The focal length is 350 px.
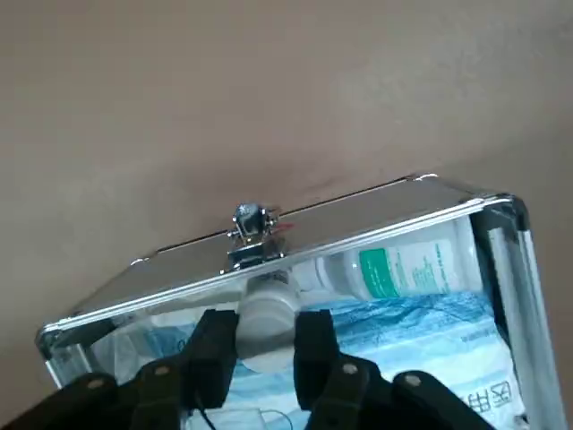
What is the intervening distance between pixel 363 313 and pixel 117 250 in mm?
218

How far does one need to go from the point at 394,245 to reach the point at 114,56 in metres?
0.25

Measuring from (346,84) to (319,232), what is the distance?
0.13 m

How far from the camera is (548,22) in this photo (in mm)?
238

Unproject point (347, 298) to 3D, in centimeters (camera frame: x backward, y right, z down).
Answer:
(-19.3, 3.3, 4.5)

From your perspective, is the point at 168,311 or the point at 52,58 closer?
the point at 168,311

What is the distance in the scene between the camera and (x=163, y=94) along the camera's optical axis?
0.27 metres

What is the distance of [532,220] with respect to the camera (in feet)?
0.88

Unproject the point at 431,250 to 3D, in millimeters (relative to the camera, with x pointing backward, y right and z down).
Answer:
(-166, 69, 15)

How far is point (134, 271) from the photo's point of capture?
0.833ft

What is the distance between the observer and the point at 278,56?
0.26 m

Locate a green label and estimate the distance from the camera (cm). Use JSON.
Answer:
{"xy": [402, 268], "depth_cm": 17.2}

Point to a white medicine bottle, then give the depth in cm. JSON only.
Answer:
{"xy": [266, 309], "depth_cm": 13.5}

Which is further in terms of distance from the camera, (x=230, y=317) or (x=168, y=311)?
(x=168, y=311)

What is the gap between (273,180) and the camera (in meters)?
0.28

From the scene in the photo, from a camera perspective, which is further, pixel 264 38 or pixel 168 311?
pixel 264 38

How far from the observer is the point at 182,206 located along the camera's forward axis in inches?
11.20

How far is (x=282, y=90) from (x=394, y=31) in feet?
0.29

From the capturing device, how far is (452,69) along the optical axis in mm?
248

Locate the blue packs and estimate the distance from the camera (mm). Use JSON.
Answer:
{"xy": [421, 327], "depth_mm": 182}
